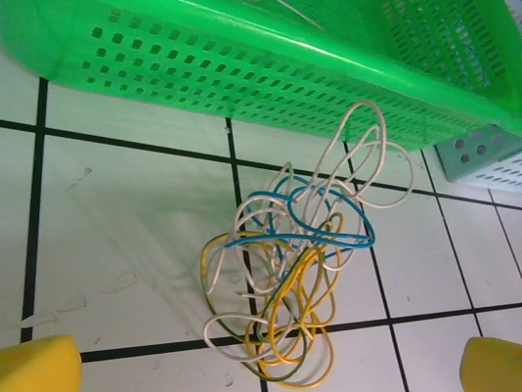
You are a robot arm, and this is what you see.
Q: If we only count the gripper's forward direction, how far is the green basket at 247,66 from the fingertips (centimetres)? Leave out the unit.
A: 11.1
